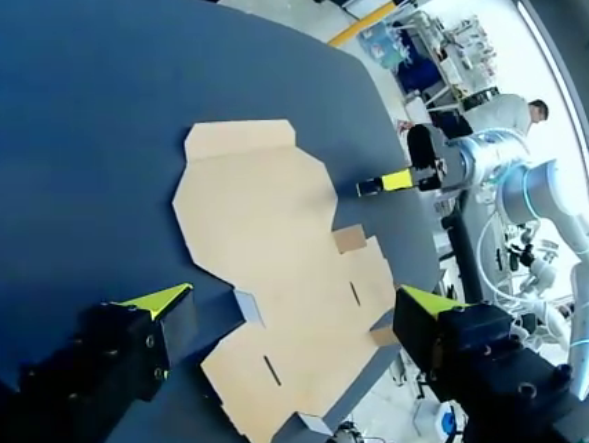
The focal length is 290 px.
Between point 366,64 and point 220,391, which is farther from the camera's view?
point 366,64

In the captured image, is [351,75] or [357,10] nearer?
[351,75]

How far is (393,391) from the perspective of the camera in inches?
71.30

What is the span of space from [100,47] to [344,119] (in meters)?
0.46

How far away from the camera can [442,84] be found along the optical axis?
361.3cm

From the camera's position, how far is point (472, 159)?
43.9 cm

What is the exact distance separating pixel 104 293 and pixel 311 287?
0.25 m

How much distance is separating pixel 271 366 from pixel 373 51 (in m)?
3.81

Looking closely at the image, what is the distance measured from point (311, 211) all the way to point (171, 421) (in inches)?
12.46

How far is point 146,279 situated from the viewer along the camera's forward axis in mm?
230

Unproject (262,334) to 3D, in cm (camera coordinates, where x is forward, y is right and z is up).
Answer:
(30.2, -3.4, -12.5)

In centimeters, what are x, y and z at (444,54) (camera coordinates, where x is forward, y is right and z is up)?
(347.8, 232.4, 247.9)

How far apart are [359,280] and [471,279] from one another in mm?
1131

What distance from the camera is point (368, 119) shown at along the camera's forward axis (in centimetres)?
65.4

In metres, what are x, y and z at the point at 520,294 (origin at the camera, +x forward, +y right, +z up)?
(1.187, 1.204, -0.439)

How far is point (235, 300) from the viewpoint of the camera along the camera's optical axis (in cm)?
29.0

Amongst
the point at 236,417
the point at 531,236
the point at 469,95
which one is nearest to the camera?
the point at 236,417

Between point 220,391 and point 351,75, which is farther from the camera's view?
point 351,75

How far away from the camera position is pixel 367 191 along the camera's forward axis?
0.44 metres

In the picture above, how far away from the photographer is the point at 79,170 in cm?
20.1

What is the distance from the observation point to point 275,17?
190.8 cm

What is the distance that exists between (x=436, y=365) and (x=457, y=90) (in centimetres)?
456.8

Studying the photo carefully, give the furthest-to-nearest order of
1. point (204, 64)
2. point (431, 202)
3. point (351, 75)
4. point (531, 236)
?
1. point (431, 202)
2. point (531, 236)
3. point (351, 75)
4. point (204, 64)
